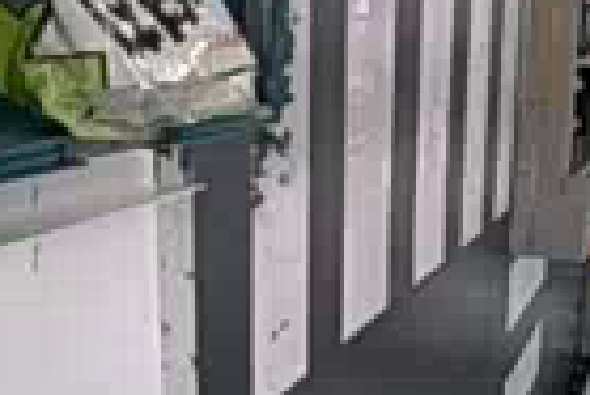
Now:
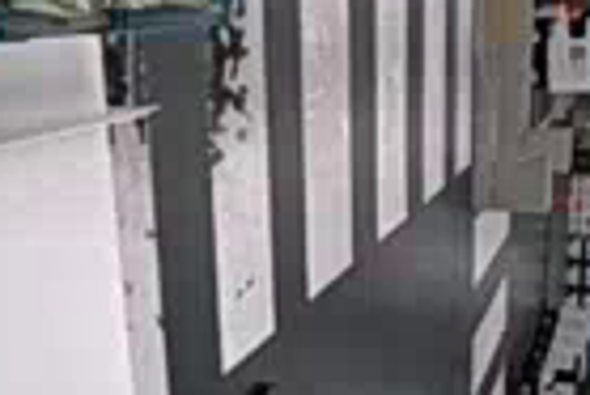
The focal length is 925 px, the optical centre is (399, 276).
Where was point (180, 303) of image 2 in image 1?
[215, 344]
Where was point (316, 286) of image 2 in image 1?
[349, 329]
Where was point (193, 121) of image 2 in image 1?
[236, 166]
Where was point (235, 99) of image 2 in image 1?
[278, 144]
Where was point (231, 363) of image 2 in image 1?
out of view
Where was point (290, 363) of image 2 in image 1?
out of view
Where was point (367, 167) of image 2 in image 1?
[405, 212]
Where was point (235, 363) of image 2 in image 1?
out of view
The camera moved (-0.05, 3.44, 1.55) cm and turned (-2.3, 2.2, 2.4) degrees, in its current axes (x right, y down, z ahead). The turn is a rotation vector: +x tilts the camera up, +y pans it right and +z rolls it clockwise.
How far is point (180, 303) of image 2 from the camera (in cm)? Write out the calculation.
Same point in image 1: (215, 344)
Lens distortion: small
With the camera's turn undone = (215, 344) rotated by (2.3, -2.2, -2.4) degrees = (181, 316)
Parallax in y = 316 - 303 = 13 px
Pixels from centre = 316 - 276 = 40 px
Depth = (focal length × move down - pixels from centre × move ahead) / parallax = (925 × 3.44 - 40 × 1.55) / 13 = (3182 - 62) / 13 = 3120 / 13 = 240.0 cm
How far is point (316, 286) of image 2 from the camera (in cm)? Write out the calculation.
Same point in image 1: (349, 329)
Lens distortion: small
With the camera's turn undone = (349, 329) rotated by (2.3, -2.2, -2.4) degrees = (315, 295)
Parallax in y = 295 - 286 = 9 px, too small to triangulate
Estimated depth ≈ 349.2 cm
